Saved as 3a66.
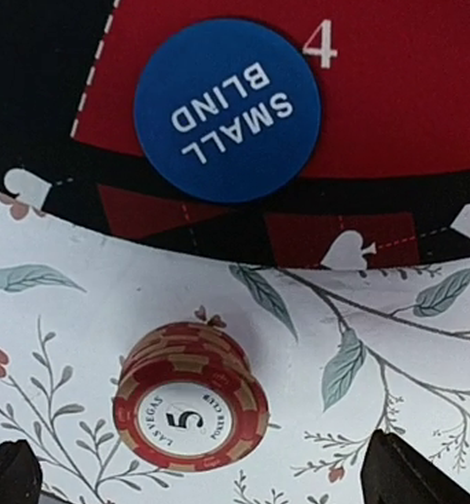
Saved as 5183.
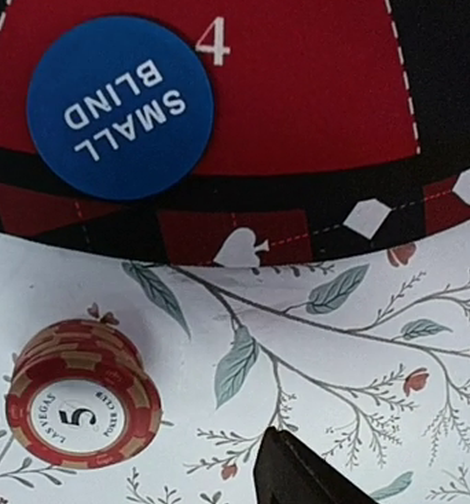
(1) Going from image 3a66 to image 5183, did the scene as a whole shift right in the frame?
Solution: no
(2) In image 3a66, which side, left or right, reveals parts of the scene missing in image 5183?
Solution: left
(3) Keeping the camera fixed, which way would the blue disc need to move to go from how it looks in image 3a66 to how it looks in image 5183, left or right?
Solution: left
